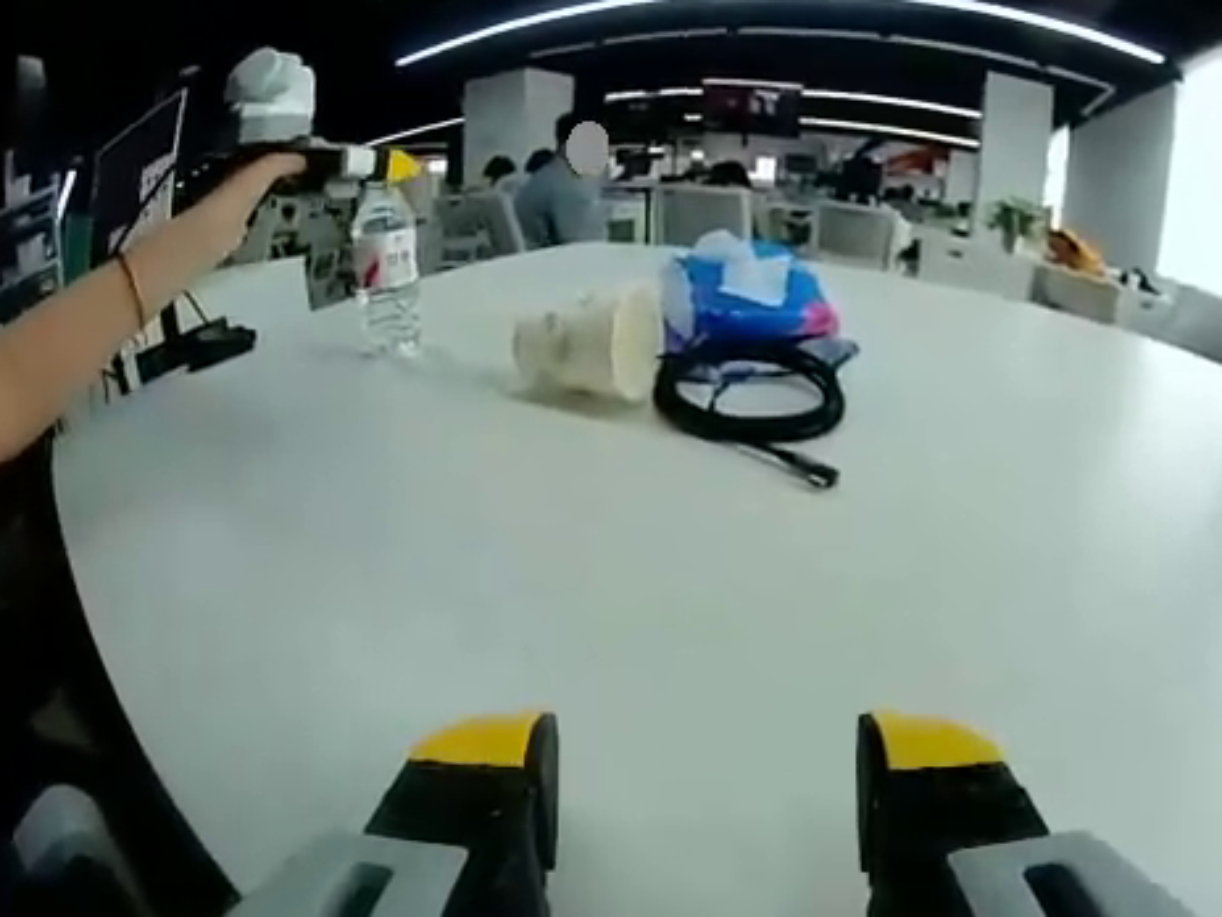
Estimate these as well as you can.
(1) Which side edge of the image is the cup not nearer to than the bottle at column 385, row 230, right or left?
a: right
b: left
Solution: b: left
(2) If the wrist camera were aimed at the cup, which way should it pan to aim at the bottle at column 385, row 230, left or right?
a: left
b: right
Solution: a: left
